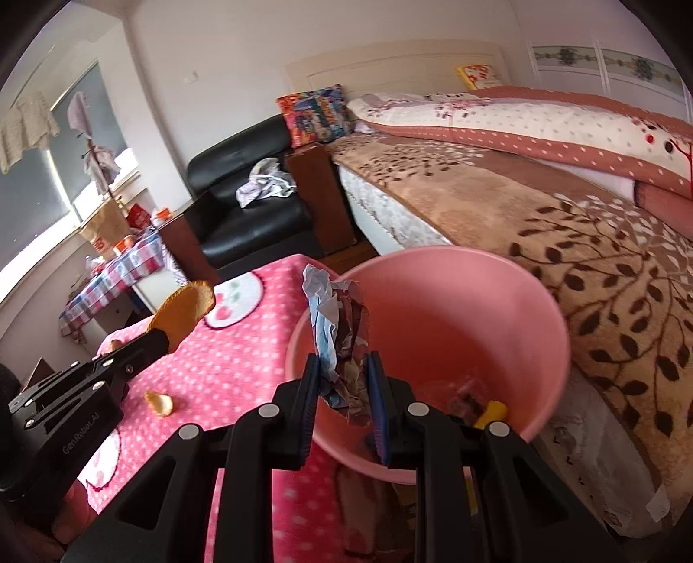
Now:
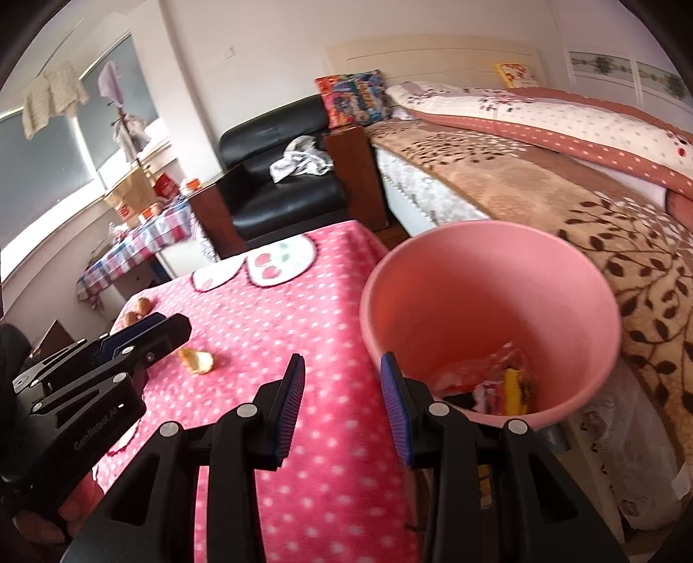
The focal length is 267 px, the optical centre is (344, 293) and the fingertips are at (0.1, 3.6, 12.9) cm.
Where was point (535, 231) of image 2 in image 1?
[477, 252]
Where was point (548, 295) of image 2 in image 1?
[499, 318]
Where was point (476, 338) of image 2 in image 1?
[432, 366]
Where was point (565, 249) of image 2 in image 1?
[510, 268]
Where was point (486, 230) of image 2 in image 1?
[423, 258]
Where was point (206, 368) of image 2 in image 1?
[168, 411]
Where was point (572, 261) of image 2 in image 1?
[518, 281]
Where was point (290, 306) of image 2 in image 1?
[237, 349]
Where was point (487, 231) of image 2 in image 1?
[424, 259]
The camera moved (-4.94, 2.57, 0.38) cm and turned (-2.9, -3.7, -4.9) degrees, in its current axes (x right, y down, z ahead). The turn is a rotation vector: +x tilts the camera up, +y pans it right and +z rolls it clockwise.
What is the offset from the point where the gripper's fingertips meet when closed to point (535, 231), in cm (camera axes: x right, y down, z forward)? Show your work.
Same point in image 1: (477, 252)
Lens distortion: too large to triangulate
Estimated depth ≈ 21.8 cm
Right of the camera ≈ 19.8 cm
Down from the camera ≈ -6.4 cm
Offset = (right, down, depth) − fingertips = (19.8, -6.4, 21.8) − (0.1, 3.6, 12.9) = (19.7, -10.0, 8.9) cm
Between the fingers? no
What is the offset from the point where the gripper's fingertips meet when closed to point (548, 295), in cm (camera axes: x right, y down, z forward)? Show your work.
Same point in image 1: (499, 318)
Lens distortion: too large to triangulate
Estimated depth ≈ 22.9 cm
Right of the camera ≈ 22.3 cm
Down from the camera ≈ 0.1 cm
Offset = (right, down, depth) − fingertips = (22.3, 0.1, 22.9) − (0.1, 3.6, 12.9) = (22.2, -3.5, 10.0) cm
Between the fingers? no
